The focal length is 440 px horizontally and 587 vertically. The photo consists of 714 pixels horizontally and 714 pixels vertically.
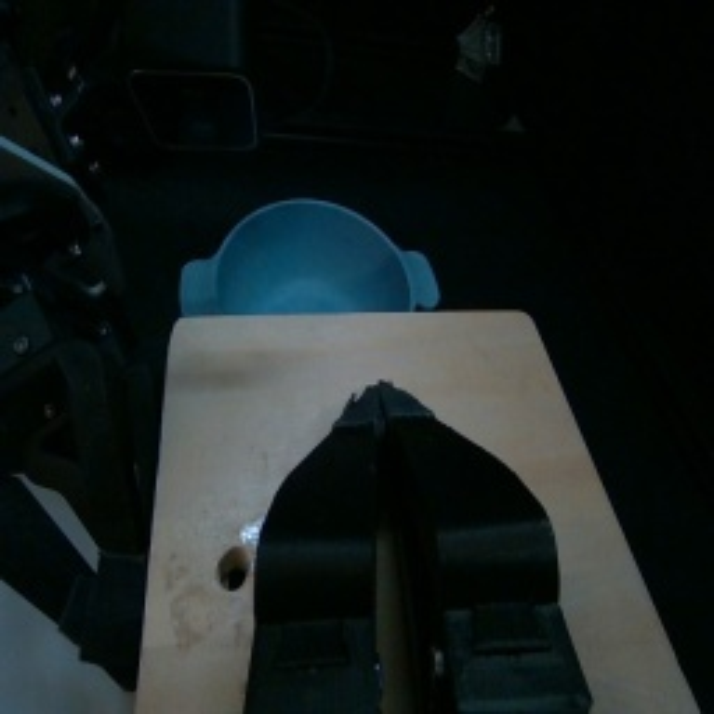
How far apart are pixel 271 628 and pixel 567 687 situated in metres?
0.05

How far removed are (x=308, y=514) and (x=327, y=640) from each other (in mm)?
16

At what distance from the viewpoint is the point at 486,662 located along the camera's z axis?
0.220 ft

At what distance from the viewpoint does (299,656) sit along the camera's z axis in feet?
0.23

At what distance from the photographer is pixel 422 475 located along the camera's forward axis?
8.9cm

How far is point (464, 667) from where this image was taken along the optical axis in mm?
67

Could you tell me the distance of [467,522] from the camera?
0.246 ft

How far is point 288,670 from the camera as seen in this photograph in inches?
2.65

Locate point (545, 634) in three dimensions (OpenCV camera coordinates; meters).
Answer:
(0.030, 0.033, 0.069)

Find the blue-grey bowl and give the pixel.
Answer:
(299, 271)

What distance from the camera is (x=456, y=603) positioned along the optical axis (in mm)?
72

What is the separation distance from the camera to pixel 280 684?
0.07 m

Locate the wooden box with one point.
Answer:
(252,419)

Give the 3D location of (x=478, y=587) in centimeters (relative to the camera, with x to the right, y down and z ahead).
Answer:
(2.0, 2.8, 7.1)
